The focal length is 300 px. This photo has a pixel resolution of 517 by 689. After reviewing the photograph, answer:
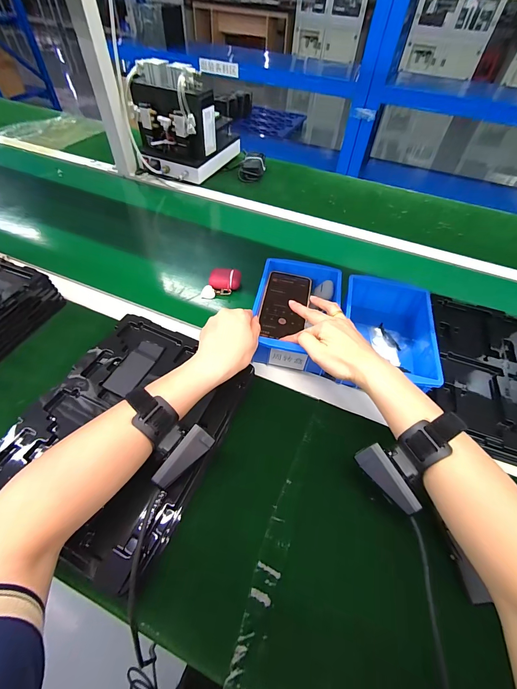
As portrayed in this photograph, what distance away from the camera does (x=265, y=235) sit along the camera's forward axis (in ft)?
3.119

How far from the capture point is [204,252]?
986mm

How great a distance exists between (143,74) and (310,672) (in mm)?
1068

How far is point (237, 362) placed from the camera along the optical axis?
34.4 centimetres

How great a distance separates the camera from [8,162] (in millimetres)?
806

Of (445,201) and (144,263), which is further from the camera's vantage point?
(144,263)

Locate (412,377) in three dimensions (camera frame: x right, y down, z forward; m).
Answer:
(0.209, 0.045, 0.402)

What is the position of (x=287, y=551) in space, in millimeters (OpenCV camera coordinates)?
(30, 217, 311)

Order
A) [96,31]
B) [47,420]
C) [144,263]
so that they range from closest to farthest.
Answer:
[47,420] → [96,31] → [144,263]

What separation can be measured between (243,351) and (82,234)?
774mm

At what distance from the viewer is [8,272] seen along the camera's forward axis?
0.456 meters

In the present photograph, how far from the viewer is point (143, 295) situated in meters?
1.018

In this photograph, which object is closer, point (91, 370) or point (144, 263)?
point (91, 370)

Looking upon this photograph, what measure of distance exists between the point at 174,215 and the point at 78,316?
523 millimetres

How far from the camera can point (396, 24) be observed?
5.040 feet

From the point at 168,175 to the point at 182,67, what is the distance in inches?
8.78

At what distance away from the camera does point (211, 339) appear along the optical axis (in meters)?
0.348

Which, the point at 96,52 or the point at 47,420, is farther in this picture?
the point at 96,52

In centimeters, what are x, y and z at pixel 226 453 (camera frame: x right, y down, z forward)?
(-4.0, 13.5, 36.8)

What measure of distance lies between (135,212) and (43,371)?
634 mm

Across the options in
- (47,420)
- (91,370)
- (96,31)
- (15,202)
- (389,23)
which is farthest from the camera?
(389,23)

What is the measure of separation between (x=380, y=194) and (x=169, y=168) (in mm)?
589

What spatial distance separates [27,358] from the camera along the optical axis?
0.434 meters
